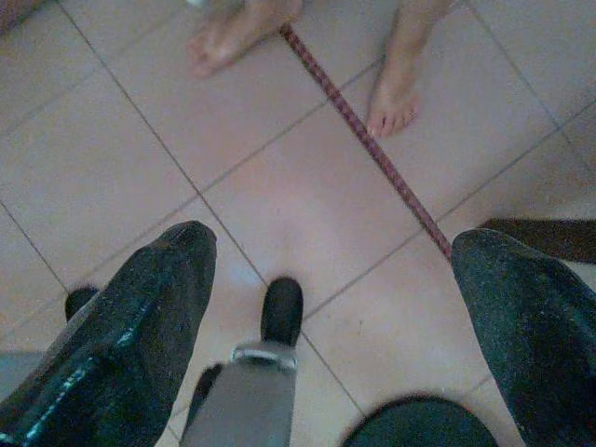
### Which is the more faraway one, the point at (382,362) or the point at (172,284)?
point at (382,362)

### what depth is the point at (133,154) at
Give it in cm. Just the number.
67.2

### How far off is the point at (361,280) from the point at (342,182)? Give it in cm. Just the number.
17.9

### Estimate the distance that separates the point at (490,95) and the point at (133,154). Give it in cm. Just the number.
65.6

### From where this photo was taken, how far away is the point at (361,280)? Give it in cm. Just the number.
67.8

### Looking at this photo, what's the depth of the point at (333,184)? Give it in cm. Just the number.
68.2

